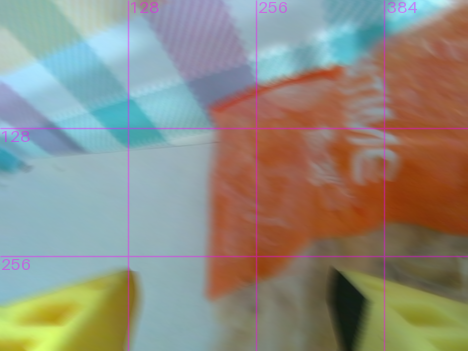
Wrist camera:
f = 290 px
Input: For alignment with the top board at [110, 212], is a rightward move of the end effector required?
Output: no
